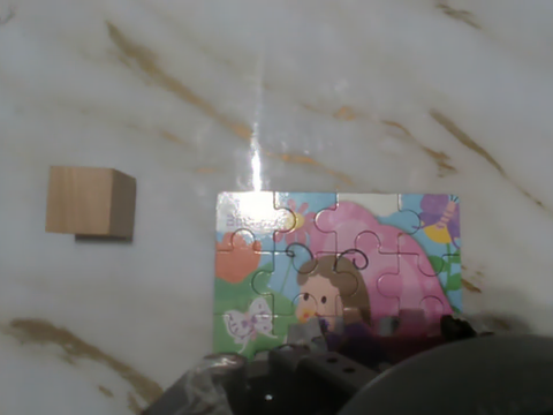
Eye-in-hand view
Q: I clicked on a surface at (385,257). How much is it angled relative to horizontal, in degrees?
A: 1
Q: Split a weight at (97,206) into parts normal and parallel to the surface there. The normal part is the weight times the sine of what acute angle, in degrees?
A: 89
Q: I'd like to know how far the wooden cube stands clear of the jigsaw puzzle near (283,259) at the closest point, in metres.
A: 0.040
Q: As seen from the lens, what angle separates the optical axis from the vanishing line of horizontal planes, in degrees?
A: 84
